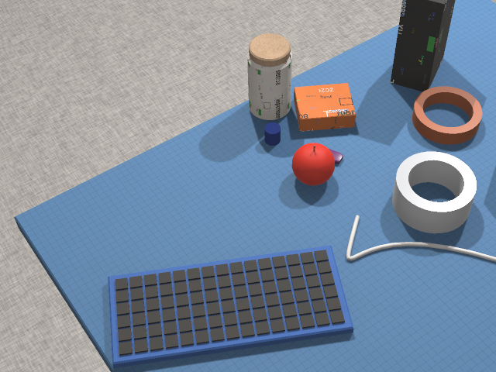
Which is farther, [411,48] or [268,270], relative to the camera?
[411,48]

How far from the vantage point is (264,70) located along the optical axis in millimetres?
1188

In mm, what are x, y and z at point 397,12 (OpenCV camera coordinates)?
(489, -570, 2672)

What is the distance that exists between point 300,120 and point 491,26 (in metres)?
0.419

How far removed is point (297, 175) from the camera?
3.816 ft

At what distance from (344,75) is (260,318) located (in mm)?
487

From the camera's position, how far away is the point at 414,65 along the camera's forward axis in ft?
4.176

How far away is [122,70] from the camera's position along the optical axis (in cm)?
252.1

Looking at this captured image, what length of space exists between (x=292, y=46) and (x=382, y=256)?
1.565 meters

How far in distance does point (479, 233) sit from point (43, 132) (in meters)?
1.549

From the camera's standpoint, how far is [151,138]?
2332 millimetres

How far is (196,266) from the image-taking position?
42.57 inches

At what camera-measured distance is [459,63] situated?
1.347 m

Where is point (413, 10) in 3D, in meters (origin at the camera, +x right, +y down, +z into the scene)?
(0.243, -0.258, 1.199)

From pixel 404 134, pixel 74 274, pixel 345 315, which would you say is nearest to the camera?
pixel 345 315

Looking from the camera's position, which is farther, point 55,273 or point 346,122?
point 346,122

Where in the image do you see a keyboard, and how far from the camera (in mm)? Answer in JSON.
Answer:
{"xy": [226, 306], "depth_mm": 1038}

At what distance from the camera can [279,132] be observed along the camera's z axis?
48.17 inches
